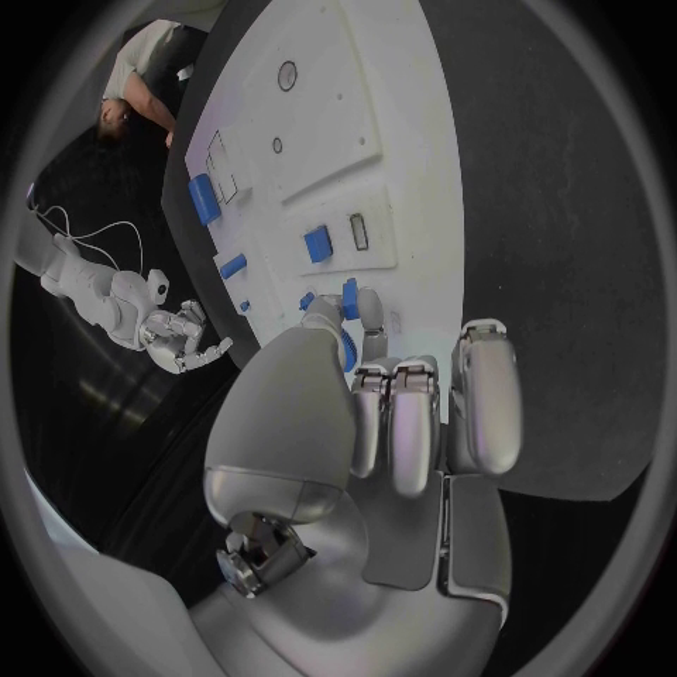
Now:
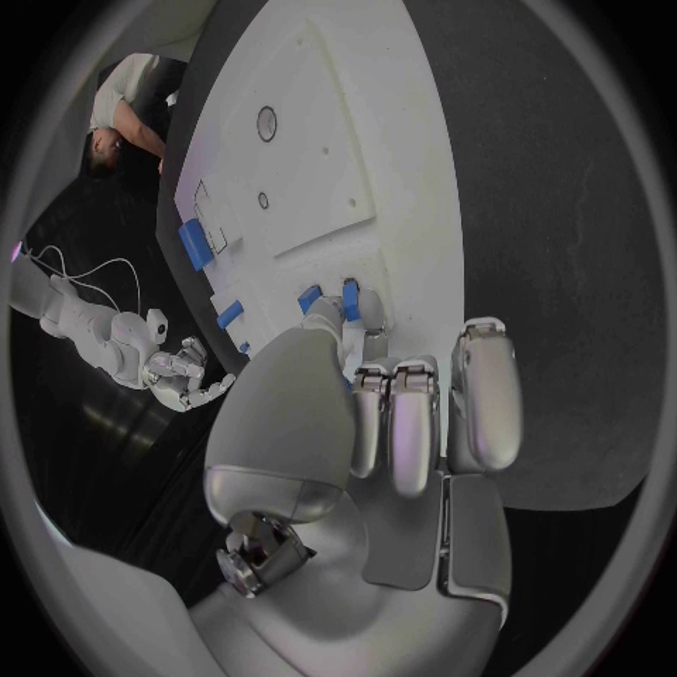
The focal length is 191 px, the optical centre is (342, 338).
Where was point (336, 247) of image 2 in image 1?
[344, 187]
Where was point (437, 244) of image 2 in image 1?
[439, 181]
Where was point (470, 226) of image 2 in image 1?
[469, 166]
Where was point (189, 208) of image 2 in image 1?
[200, 163]
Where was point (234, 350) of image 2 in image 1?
[233, 312]
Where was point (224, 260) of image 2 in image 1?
[231, 214]
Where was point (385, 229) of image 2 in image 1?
[391, 167]
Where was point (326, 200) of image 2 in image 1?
[337, 141]
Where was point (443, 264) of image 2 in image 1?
[445, 201]
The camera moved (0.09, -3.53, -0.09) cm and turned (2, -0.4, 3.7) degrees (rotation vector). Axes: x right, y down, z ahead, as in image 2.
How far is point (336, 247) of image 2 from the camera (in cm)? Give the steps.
In image 1: (344, 187)
Lens distortion: too large to triangulate
Depth ≈ 13.6 cm
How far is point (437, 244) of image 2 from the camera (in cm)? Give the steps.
In image 1: (439, 181)
Lens distortion: too large to triangulate
Depth ≈ 9.9 cm
